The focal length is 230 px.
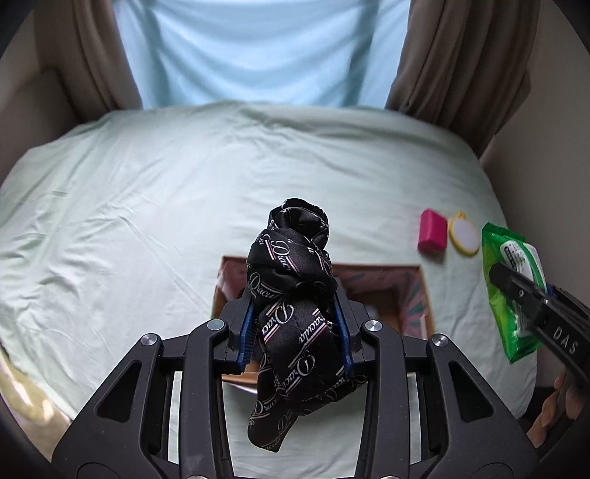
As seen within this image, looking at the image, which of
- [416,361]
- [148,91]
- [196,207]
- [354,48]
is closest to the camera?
[416,361]

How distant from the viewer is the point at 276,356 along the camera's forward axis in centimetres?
7.9

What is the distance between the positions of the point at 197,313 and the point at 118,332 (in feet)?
0.578

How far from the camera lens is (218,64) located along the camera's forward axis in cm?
73.1

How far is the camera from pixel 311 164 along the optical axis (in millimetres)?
563

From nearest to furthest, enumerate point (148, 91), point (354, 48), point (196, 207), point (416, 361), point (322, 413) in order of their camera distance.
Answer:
point (416, 361) → point (322, 413) → point (196, 207) → point (354, 48) → point (148, 91)

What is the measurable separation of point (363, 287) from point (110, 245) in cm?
53.9

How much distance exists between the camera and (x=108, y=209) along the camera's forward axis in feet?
1.455

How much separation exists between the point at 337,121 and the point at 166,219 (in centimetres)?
55.7

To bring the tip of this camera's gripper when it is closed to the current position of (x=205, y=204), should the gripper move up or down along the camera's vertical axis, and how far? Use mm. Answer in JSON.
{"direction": "up", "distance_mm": 92}

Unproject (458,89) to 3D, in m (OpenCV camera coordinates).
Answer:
(0.643, -0.553, 0.583)

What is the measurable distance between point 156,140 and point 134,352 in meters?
0.757

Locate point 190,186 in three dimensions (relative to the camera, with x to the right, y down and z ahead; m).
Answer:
(-0.248, -0.105, 0.497)

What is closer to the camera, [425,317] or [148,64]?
[425,317]

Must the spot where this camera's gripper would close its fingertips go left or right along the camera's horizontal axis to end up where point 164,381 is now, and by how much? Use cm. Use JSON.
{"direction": "left", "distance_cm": 4.5}

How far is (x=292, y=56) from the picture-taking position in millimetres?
718

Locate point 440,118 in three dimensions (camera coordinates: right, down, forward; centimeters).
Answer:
(60.9, -46.8, 71.7)

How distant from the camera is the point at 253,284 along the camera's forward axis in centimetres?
9.7

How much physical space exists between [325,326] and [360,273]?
0.269 m

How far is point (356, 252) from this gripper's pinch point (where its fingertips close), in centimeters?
32.3

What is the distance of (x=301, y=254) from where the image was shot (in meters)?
0.099

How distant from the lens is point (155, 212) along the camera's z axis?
45.0 centimetres

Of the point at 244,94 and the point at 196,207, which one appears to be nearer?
the point at 196,207

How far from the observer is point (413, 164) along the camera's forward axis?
0.605 meters

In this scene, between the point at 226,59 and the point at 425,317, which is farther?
the point at 226,59

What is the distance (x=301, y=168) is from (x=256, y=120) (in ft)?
0.824

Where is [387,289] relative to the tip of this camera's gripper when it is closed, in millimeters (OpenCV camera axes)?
(163, 68, 237)
